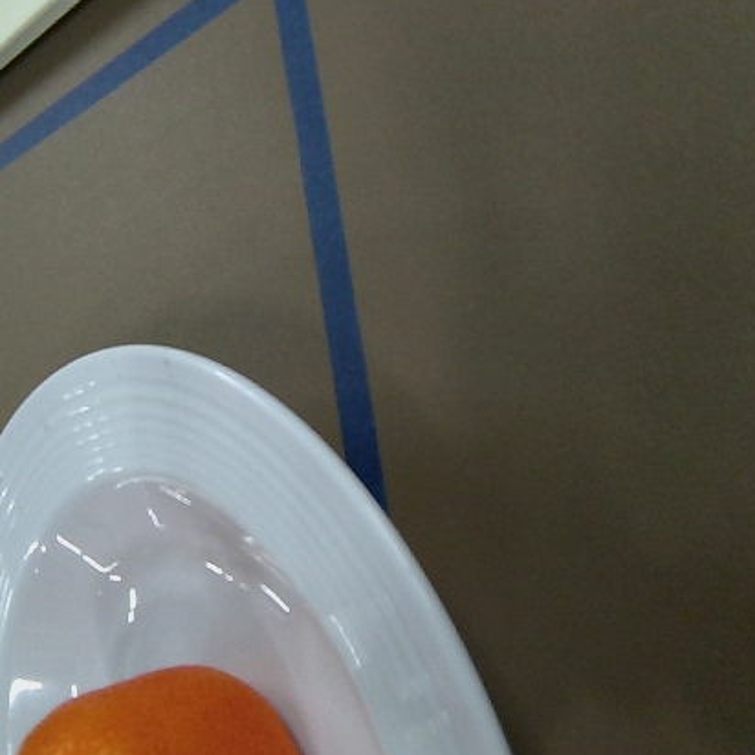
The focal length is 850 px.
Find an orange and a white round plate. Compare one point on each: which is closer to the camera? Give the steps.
Orange: pixel (184, 733), depth ≈ 17.7 cm
White round plate: pixel (164, 519), depth ≈ 20.7 cm
Depths: 17.7 < 20.7
Closer to the camera: orange
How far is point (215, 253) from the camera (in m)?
0.24
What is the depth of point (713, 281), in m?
0.15
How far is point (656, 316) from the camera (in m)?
0.16
